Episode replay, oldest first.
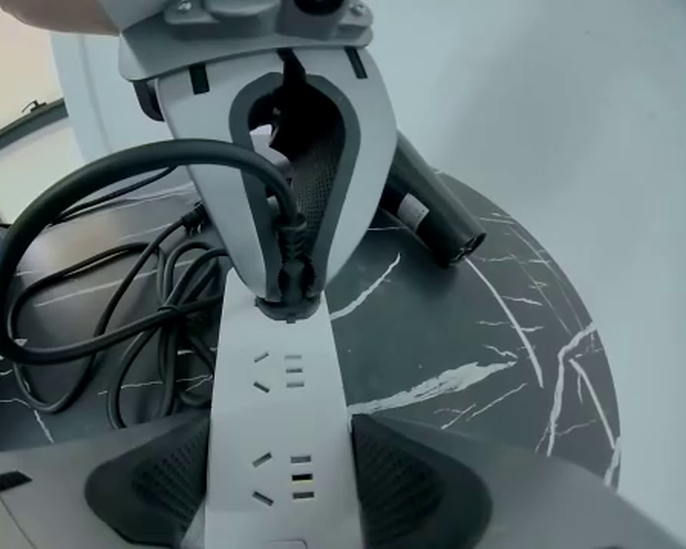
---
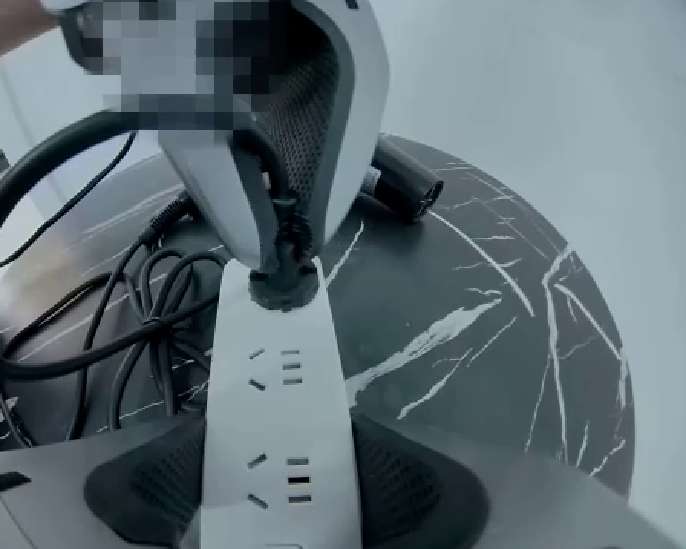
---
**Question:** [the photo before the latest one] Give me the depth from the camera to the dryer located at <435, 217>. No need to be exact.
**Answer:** 203mm.

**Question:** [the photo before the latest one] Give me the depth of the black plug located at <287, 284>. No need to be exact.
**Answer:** 97mm.

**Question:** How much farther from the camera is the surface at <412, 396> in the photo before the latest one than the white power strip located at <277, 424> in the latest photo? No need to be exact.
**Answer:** 51mm.

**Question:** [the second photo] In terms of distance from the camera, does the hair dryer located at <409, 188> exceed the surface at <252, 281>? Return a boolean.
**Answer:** True

